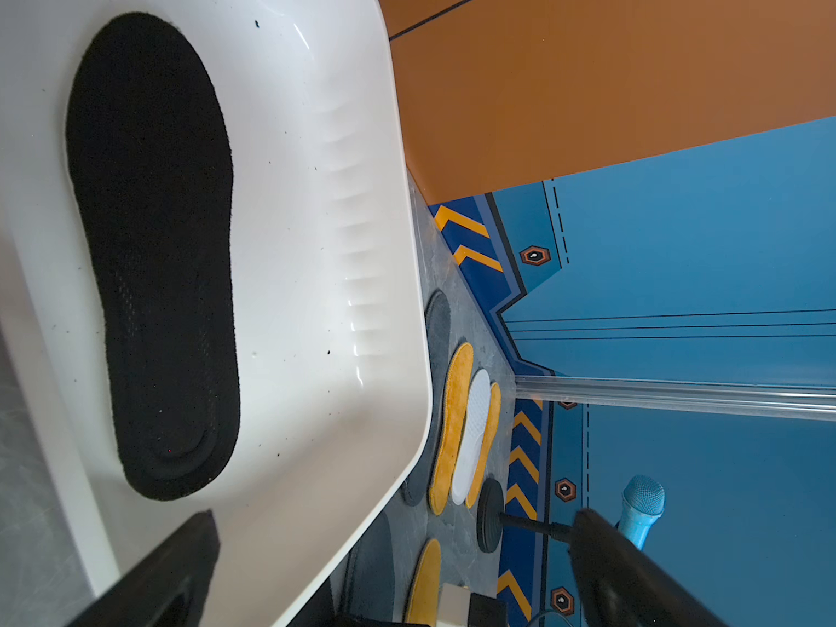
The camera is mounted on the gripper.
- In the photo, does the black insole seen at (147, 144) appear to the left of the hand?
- yep
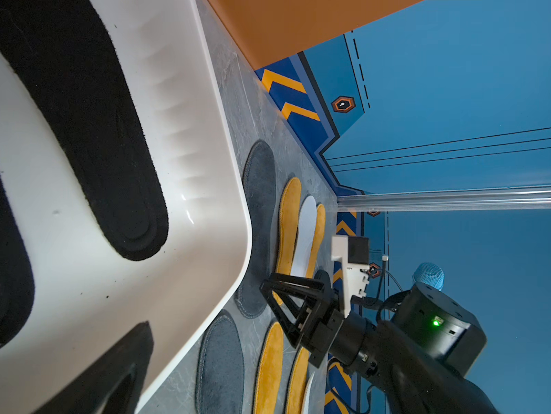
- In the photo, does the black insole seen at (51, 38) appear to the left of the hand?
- yep
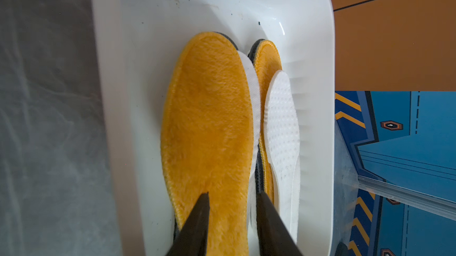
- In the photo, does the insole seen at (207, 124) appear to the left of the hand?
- yep
